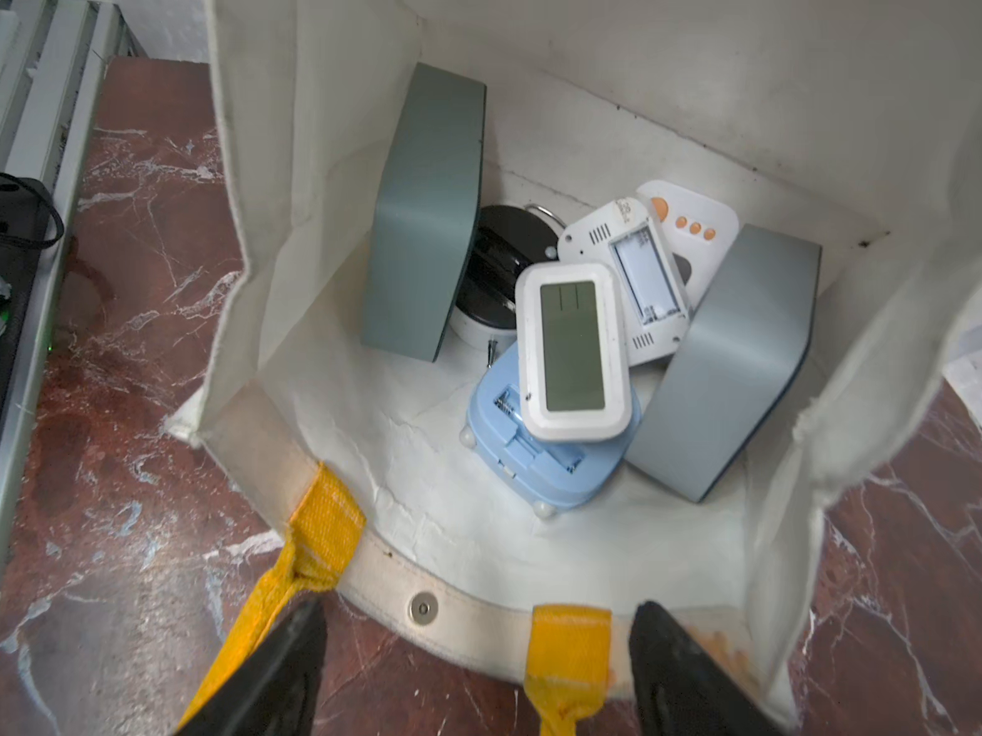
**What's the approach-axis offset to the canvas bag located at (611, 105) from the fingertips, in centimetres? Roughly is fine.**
around 21cm

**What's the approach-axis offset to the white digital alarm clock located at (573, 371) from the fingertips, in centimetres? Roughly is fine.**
around 13cm

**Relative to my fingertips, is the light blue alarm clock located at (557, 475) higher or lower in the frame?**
higher

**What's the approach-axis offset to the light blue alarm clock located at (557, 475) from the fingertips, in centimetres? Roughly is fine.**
around 12cm

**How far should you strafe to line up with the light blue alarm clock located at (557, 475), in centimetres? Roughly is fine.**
right by 4cm

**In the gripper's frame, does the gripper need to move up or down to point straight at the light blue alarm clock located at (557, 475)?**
down

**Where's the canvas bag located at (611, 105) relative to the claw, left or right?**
right

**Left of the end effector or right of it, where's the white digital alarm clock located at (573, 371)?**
right

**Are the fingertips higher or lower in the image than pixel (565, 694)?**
higher

